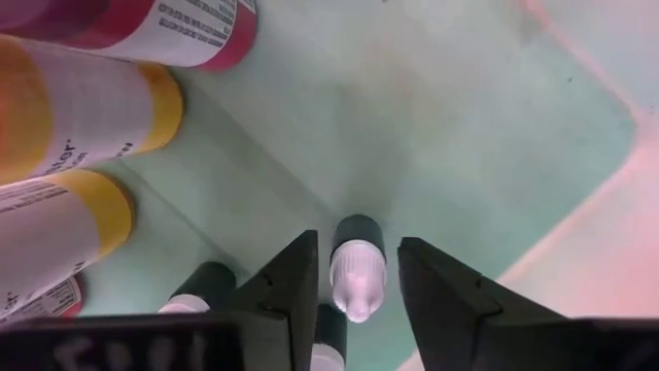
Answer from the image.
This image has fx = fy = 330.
Give me the side offset to the small bottle located at 357,267, measured from the fingertips.
left: 3 millimeters
Estimate depth: the small bottle located at 357,267.
96 millimeters
